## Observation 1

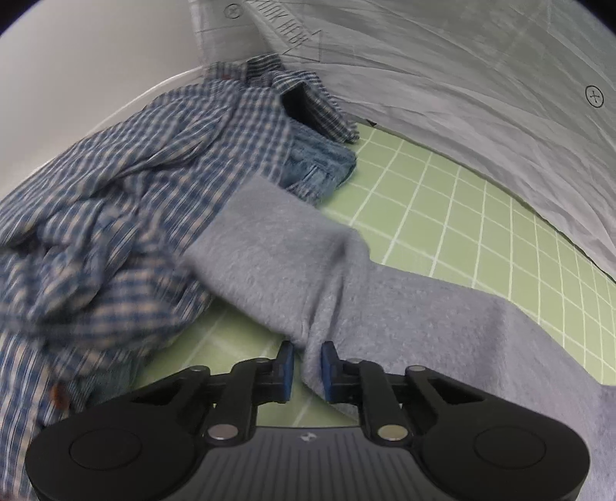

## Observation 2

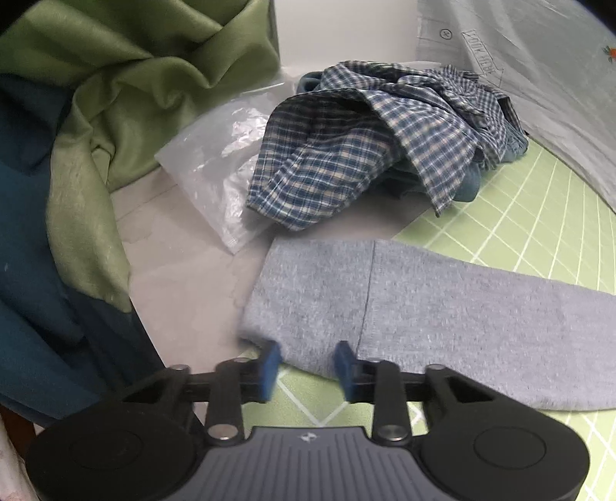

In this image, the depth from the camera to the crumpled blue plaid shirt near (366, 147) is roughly 183mm.
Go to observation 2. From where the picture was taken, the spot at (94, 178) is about 198mm away.
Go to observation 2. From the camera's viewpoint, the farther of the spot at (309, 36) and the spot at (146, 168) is the spot at (309, 36).
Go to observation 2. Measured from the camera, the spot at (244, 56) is 255mm away.
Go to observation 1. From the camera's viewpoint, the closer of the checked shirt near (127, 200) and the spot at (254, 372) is the spot at (254, 372).
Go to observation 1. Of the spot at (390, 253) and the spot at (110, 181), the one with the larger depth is the spot at (390, 253).
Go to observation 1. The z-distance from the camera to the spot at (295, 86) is 221mm.
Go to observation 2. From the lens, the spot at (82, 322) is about 219mm away.
